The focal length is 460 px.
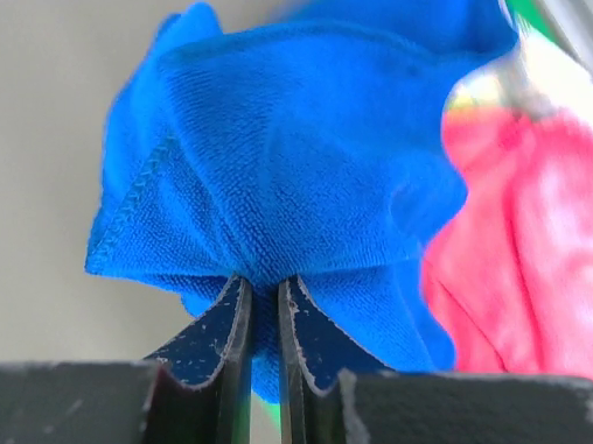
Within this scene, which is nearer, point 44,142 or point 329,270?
point 329,270

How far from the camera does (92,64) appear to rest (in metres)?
0.349

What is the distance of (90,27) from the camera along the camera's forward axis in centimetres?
34.7

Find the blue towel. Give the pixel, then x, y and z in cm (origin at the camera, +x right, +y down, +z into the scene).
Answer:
(304, 162), at (0.2, -1.9, 14.4)

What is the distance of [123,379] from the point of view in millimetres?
33

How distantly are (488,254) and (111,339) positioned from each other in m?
0.293

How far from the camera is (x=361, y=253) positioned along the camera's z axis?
14.0 centimetres

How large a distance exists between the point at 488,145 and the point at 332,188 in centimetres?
20.4

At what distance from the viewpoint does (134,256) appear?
0.140 meters

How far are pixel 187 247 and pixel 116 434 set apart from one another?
109 mm

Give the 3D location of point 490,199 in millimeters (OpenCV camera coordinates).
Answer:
(128, -15, 306)

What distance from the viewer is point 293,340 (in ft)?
0.284

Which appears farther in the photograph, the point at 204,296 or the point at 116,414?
the point at 204,296

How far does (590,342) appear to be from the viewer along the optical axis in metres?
0.303

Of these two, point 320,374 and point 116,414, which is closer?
point 116,414

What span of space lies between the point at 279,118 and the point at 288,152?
0.012 meters

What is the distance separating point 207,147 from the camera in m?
0.134

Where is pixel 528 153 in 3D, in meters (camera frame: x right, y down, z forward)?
(0.151, -0.045, 0.302)
